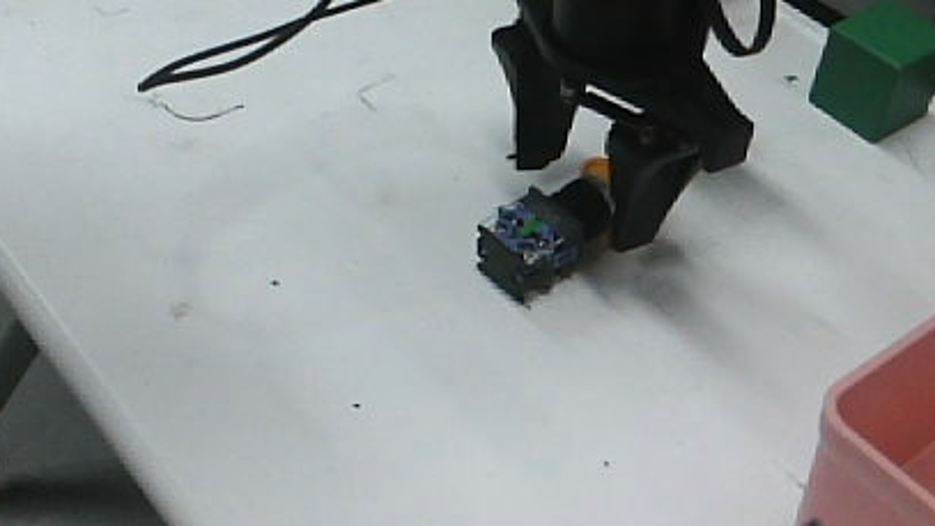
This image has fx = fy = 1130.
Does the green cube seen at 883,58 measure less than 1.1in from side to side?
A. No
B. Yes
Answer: A
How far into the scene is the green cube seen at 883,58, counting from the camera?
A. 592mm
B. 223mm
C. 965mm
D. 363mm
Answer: A
